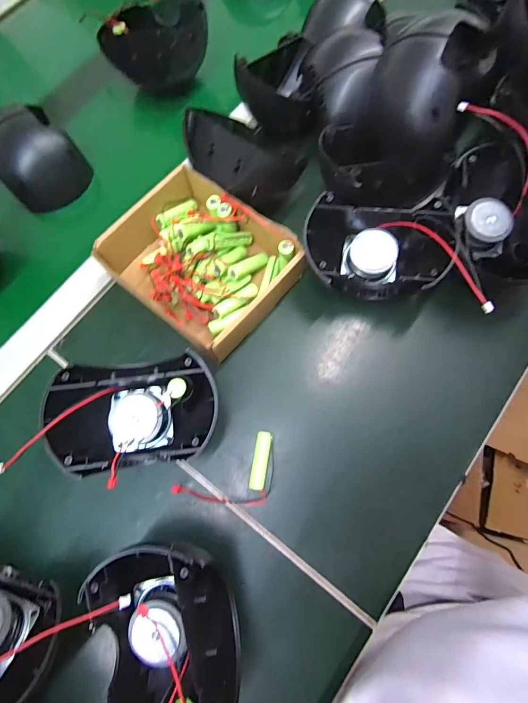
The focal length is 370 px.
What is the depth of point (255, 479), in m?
0.324
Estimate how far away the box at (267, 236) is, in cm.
37.3
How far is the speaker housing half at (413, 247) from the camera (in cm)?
35.2
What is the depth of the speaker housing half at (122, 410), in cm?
31.7
